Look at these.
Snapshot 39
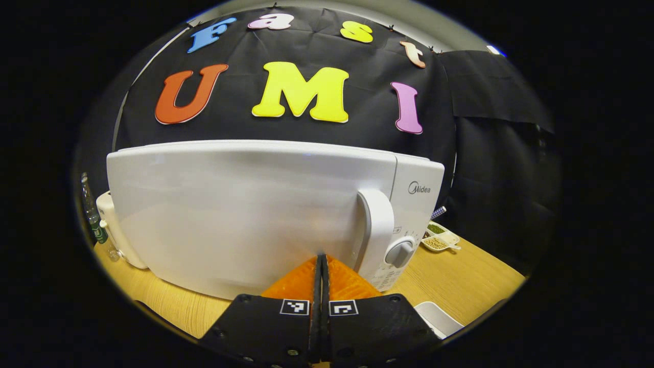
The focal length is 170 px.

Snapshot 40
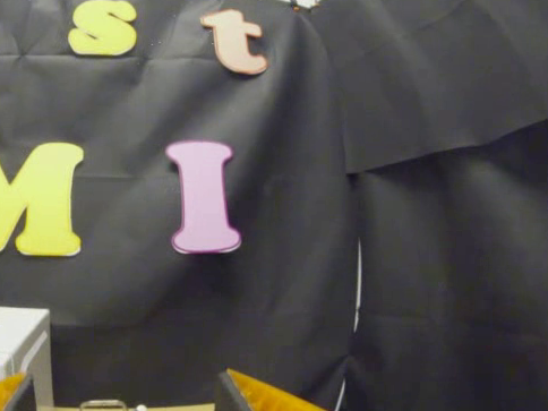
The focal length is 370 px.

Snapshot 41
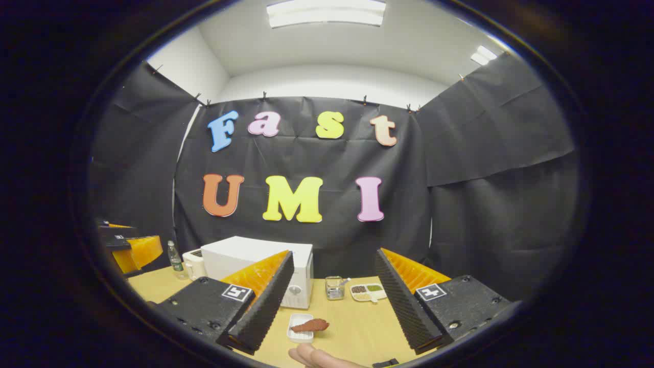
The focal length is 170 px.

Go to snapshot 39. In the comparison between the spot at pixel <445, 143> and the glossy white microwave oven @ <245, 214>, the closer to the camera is the glossy white microwave oven @ <245, 214>.
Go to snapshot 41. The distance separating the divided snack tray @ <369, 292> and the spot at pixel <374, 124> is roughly 118.4 cm.
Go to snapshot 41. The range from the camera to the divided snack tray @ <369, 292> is 58.0 cm.
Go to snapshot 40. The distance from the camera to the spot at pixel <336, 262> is 99.2 cm.
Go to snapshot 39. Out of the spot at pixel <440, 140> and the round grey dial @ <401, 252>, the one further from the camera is the spot at pixel <440, 140>.
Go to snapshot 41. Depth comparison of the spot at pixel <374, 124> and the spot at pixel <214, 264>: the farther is the spot at pixel <374, 124>.
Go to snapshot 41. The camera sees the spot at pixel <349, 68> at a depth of 167.2 cm.
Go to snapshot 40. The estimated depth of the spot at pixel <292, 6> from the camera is 119.7 cm.
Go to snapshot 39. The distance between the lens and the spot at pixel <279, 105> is 46.9 cm.
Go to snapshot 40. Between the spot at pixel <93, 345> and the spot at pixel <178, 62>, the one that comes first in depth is the spot at pixel <93, 345>.
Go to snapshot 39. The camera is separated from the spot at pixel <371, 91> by 54.6 cm.
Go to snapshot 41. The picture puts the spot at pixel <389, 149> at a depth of 105.6 cm.
